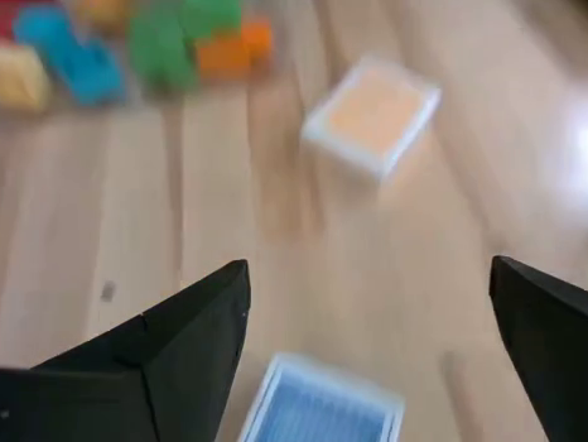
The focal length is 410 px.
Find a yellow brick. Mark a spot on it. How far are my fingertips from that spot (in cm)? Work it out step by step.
Where the fingertips would meet: pixel (379, 280), depth ≈ 10.9 cm
Yellow brick: pixel (6, 67), depth ≈ 25.1 cm
Ahead = object depth - fingertip depth = 25.1 - 10.9 = 14.2 cm
Right of the fingertips ≈ -21.6 cm
Down from the fingertips ≈ -10.7 cm
Straight-line distance = √(ahead² + right² + down²) = √(14.2² + (-21.6)² + (-10.7)²) = 28.0 cm
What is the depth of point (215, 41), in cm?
28.3
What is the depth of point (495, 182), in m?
0.291
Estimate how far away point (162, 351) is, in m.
0.063
